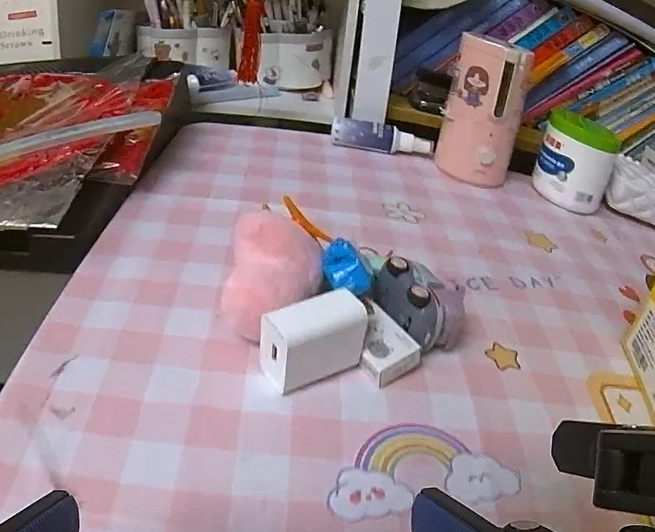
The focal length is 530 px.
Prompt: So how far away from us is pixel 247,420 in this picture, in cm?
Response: 26.2 cm

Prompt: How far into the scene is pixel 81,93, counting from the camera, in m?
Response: 0.492 m

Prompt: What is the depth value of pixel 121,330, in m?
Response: 0.303 m

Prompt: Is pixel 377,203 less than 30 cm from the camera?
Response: No

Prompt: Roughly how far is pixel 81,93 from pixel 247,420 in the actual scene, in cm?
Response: 41.0 cm

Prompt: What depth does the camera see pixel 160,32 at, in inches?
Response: 28.5 in

